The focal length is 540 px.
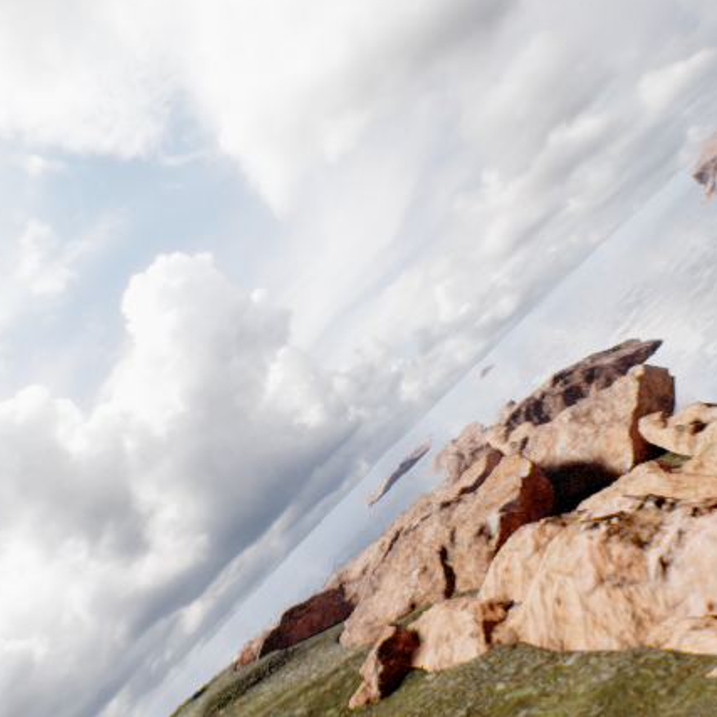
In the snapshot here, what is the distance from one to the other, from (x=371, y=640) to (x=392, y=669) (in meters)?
15.7

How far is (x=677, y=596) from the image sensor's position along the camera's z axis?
29.8 metres

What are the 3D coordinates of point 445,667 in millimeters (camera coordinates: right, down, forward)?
(7002, 26039, 44158)

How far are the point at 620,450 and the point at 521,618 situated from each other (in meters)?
45.6

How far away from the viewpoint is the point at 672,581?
3029cm

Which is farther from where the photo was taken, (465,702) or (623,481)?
(623,481)

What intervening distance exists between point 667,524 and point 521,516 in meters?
38.4

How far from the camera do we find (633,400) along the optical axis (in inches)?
3296

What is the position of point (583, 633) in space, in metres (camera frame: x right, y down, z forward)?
(13.43, 17.01, 33.42)

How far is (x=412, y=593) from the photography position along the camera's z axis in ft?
236

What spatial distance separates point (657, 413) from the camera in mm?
78245

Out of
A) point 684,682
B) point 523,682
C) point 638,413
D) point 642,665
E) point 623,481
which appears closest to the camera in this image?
point 684,682

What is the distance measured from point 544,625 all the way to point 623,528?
8.62 meters

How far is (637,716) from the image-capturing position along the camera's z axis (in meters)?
22.7

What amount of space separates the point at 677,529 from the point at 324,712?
3534 centimetres

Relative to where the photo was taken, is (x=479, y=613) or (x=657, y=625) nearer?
(x=657, y=625)

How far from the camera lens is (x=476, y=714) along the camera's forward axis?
3131 cm

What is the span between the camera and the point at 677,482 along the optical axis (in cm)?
5159

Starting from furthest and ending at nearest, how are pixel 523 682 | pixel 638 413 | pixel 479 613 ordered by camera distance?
1. pixel 638 413
2. pixel 479 613
3. pixel 523 682

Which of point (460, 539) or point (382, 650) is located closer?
point (382, 650)

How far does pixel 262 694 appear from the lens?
219ft

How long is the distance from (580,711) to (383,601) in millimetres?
54542

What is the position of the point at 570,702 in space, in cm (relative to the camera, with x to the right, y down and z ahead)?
(1042, 1746, 2719)
